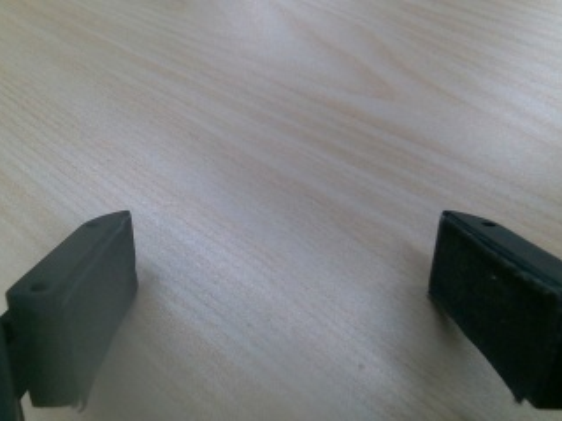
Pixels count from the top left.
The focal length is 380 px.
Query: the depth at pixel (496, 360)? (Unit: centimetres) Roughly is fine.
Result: 8 cm
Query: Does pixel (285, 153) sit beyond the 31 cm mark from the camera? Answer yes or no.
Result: no
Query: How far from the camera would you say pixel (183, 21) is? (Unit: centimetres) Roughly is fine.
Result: 15 cm
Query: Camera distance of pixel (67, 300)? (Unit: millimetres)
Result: 58 mm
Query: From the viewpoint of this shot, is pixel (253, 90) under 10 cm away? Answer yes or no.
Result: no
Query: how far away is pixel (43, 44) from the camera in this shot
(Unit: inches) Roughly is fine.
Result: 6 in
